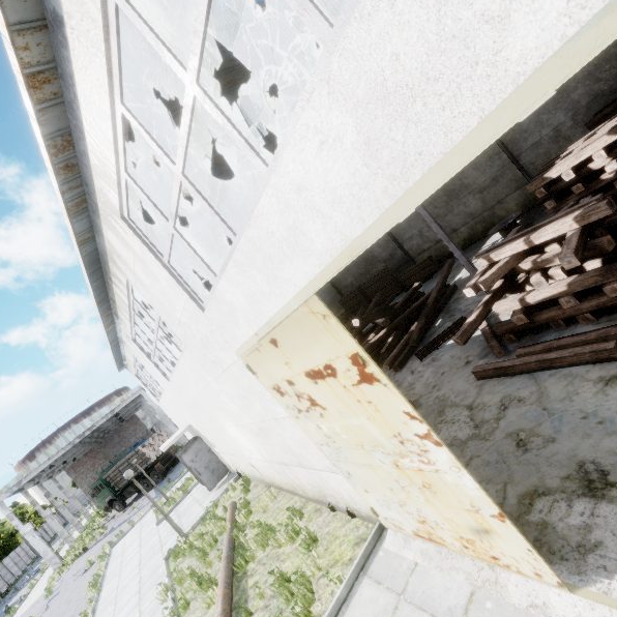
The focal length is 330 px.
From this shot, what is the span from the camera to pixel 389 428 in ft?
12.1

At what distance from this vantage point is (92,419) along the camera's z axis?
3147 centimetres

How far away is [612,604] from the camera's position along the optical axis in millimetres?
2992

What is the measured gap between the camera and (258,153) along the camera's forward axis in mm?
2727

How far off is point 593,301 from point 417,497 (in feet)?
16.2

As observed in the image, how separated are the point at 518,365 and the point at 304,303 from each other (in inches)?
208

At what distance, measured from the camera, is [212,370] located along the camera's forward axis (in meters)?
7.27

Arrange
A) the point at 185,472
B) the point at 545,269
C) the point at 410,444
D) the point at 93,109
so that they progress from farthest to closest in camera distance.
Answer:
1. the point at 185,472
2. the point at 545,269
3. the point at 93,109
4. the point at 410,444

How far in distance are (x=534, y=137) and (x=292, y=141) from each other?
16.8m

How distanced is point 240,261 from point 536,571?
452 centimetres

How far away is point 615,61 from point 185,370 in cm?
1786

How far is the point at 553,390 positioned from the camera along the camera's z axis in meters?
5.57

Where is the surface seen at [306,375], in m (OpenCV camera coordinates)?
(-0.02, 0.86, 4.26)

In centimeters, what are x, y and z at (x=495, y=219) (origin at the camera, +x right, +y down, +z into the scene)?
(976, -464, 1730)

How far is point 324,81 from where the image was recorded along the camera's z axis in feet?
6.31

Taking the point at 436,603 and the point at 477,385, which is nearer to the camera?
the point at 436,603

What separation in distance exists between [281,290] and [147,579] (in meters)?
14.2

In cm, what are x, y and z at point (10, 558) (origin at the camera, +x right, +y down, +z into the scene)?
(-4695, 3938, 5246)

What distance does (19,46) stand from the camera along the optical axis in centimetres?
345

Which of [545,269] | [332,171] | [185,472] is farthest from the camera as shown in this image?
[185,472]

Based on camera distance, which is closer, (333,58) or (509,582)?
(333,58)

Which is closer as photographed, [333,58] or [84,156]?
[333,58]

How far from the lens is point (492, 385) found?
22.5 ft
